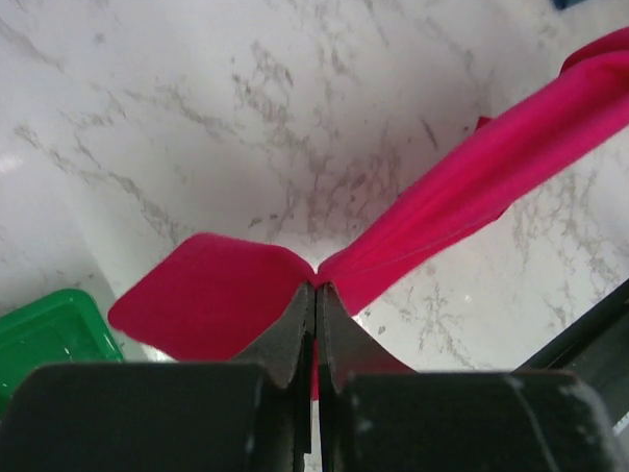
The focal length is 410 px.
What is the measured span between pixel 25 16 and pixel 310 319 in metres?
0.435

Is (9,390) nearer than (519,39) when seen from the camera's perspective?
Yes

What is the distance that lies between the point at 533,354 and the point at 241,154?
0.440m

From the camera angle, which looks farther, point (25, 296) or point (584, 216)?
point (584, 216)

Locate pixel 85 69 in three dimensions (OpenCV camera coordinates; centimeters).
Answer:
(-21.5, -15.7, 38.4)

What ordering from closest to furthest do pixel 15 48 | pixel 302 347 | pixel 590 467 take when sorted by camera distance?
pixel 590 467 → pixel 302 347 → pixel 15 48

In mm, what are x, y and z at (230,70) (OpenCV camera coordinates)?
(-88, -173, 427)

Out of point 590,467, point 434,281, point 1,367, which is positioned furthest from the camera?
point 434,281

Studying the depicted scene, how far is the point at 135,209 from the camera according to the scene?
388 mm

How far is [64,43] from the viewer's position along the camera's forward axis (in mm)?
380

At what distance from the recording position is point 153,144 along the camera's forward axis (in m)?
0.398

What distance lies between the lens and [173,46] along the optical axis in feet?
1.347

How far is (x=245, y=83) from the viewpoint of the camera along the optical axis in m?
0.430

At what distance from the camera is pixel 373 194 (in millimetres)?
465

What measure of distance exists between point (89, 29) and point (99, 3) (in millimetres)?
29

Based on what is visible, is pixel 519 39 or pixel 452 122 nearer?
pixel 452 122

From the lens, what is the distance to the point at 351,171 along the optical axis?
45.9 centimetres

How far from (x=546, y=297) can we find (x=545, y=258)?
0.051 meters

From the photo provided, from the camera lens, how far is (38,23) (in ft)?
1.231

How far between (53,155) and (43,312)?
14.9 centimetres

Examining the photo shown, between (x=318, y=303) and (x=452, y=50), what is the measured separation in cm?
50.4

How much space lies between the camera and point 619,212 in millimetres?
585

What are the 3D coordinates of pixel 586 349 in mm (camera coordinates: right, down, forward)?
(370, 154, 543)
